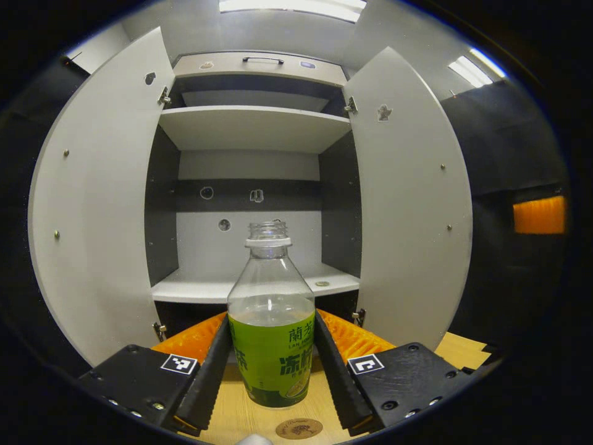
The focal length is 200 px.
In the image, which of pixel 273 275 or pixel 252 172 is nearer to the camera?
pixel 273 275

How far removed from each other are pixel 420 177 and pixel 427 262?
0.147 meters

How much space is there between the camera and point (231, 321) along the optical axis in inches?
4.35

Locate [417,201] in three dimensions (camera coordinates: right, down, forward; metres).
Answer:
(0.194, -0.037, 0.272)

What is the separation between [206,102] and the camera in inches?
18.21

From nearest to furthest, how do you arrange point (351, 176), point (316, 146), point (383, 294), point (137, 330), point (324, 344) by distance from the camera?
1. point (324, 344)
2. point (137, 330)
3. point (383, 294)
4. point (351, 176)
5. point (316, 146)

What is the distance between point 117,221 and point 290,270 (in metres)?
0.263

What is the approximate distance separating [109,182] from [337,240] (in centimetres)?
54.4

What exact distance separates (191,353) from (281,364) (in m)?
0.060

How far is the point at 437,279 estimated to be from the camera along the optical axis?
22.5 centimetres

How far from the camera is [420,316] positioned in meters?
0.238

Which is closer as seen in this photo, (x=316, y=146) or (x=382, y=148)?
(x=382, y=148)

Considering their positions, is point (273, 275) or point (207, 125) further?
point (207, 125)

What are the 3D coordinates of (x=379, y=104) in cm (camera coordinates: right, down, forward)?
(18.0, -27.4, 31.2)

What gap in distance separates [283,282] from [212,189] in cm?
51.9

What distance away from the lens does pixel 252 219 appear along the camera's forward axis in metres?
0.590

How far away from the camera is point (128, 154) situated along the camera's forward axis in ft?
0.684

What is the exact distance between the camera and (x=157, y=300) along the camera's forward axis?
0.281m

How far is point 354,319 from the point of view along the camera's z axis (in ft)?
1.341

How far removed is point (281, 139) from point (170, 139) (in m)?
0.322

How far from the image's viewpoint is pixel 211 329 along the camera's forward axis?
10.5cm

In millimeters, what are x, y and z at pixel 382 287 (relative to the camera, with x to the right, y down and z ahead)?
(171, 143, 343)

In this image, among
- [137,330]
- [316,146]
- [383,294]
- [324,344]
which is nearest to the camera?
[324,344]
